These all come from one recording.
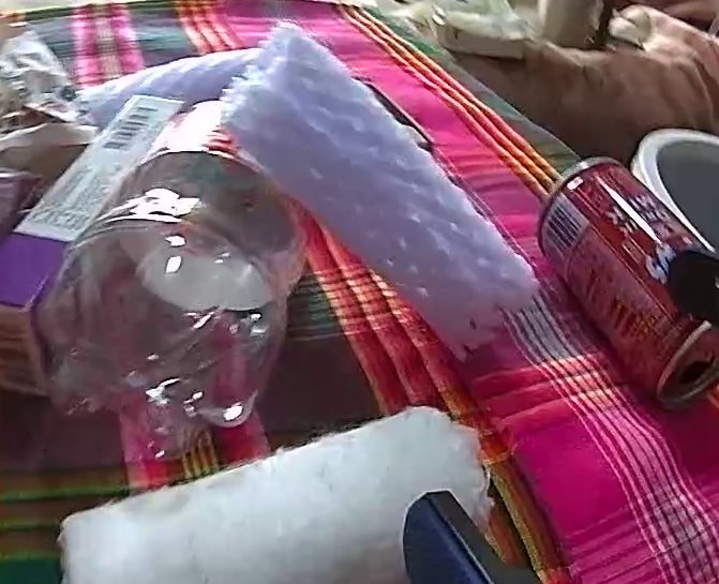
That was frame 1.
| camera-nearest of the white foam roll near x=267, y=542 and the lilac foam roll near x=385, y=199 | The white foam roll. |
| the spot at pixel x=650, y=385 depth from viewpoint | 0.21 m. |
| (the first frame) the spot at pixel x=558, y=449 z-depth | 0.19 m. |
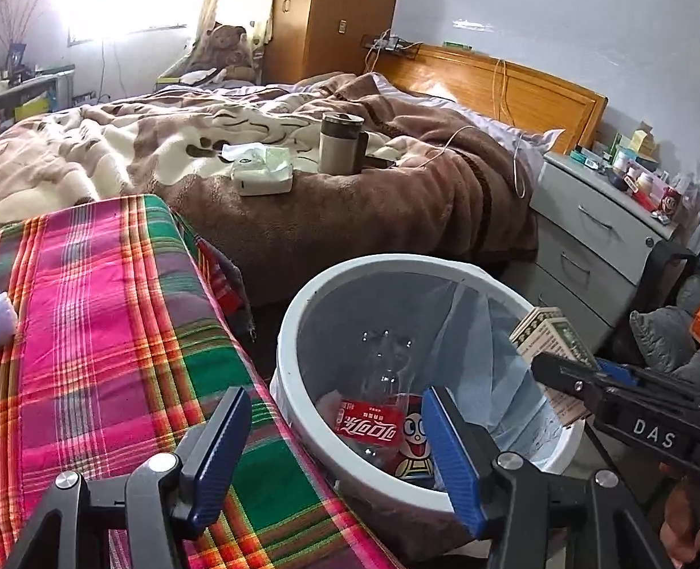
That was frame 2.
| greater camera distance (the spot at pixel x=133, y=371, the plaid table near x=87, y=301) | The plaid table near x=87, y=301. |
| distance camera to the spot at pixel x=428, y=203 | 0.68 m. |
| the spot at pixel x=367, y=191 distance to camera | 0.62 m. |
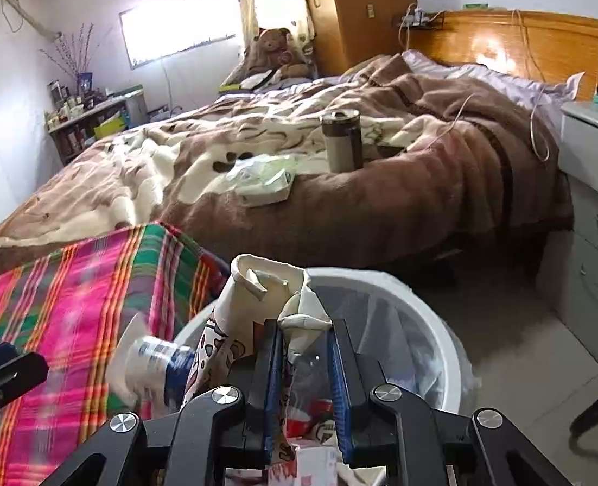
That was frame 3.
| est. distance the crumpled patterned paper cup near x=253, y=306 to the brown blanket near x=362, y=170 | 0.56 m. |
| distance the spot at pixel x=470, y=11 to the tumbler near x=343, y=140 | 1.20 m. |
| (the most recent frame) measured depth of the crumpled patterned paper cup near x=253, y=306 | 0.12 m. |
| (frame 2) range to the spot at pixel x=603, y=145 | 0.92 m. |
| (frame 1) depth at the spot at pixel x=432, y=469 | 0.15 m. |
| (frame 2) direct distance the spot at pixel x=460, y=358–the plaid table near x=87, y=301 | 0.35 m. |
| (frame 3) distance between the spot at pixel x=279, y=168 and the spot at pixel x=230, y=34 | 2.24 m. |
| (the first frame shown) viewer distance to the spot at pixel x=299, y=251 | 0.19 m. |
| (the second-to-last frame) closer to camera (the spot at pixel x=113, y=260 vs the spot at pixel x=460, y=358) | The spot at pixel x=113, y=260. |
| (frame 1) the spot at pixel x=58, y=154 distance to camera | 0.21 m. |
